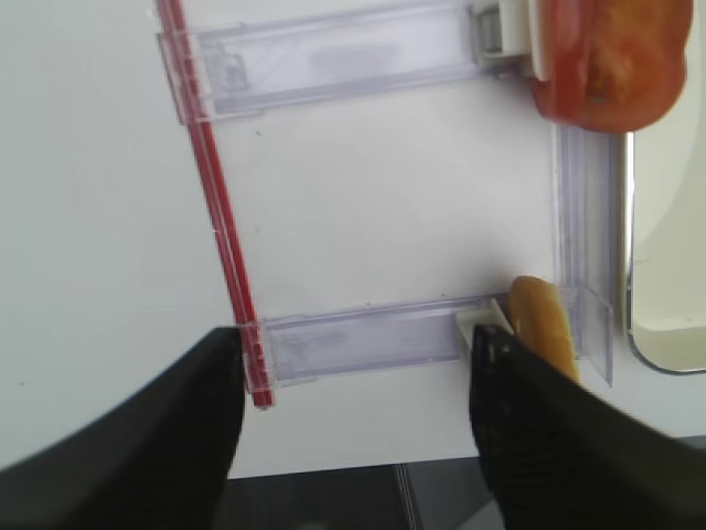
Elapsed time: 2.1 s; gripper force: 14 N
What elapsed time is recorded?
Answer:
2.1 s
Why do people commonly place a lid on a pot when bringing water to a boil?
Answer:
A lid traps heat, so the water boils more quickly.
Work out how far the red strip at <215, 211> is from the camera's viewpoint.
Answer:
approx. 26.1 cm
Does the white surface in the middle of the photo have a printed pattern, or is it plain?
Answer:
The white surface is plain, without a printed pattern.
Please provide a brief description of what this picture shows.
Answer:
The picture shows a white surface holding clear plastic pieces, a long thin red strip and several small colored objects, with two dark, blurry gripper fingers at the lower edge.
